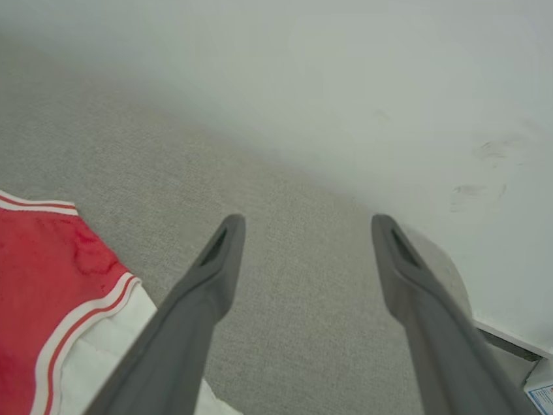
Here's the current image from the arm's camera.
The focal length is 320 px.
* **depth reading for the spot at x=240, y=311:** 11.0 inches.
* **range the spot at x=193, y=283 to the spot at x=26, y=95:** 16.0 inches.
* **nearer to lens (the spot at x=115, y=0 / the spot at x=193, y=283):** The spot at x=193, y=283.
